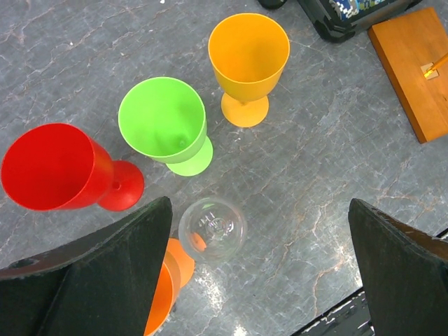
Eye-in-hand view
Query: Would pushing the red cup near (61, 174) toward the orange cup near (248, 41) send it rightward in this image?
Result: Yes.
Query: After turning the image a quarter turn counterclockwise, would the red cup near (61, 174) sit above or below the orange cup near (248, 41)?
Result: Below.
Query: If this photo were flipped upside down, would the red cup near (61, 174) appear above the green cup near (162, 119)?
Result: Yes.
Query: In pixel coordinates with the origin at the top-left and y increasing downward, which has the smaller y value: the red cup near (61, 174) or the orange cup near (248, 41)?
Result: The orange cup.
